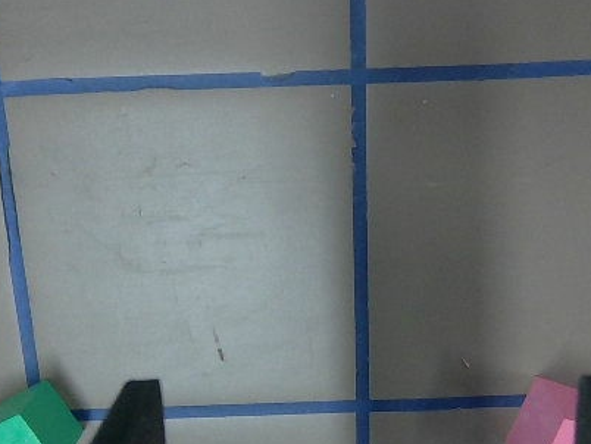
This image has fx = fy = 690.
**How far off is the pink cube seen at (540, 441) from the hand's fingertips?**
Approximately 13.7 inches

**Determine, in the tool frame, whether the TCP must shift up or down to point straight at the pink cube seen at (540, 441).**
Down

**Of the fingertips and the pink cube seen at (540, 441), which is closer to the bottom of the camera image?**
The pink cube seen at (540, 441)

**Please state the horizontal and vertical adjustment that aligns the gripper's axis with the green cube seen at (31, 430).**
Left 8.2 inches, then down 6.1 inches

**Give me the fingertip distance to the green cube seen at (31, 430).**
Approximately 14.7 inches

